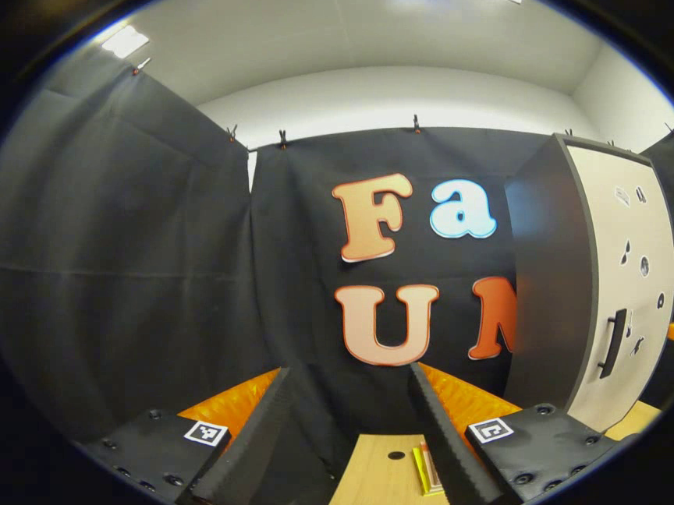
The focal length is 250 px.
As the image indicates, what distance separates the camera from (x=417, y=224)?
80.1cm

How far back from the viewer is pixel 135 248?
1.338 feet

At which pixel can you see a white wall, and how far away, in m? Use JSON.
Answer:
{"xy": [396, 97], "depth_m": 1.120}

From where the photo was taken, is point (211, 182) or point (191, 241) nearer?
point (191, 241)

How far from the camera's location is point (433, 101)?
3.510ft

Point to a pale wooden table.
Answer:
[388,488]

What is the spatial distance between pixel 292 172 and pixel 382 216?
43.1cm

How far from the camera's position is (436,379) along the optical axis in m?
0.117

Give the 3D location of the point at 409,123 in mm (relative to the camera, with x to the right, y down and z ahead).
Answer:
(298, -622, 894)

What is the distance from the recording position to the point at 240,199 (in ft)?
2.899

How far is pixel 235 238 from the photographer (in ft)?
2.668

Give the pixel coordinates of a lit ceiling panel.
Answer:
(125,41)

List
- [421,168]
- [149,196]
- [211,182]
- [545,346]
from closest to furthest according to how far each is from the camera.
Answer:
[545,346] < [149,196] < [211,182] < [421,168]

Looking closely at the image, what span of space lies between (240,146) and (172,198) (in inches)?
20.33

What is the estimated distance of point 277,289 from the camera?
34.09 inches

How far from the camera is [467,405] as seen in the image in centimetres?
8.4

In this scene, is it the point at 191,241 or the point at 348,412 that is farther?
the point at 348,412

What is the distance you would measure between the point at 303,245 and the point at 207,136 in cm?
57.1

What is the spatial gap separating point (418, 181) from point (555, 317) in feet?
2.204

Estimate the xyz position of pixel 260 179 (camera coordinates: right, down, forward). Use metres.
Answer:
(-0.320, -0.342, 0.959)
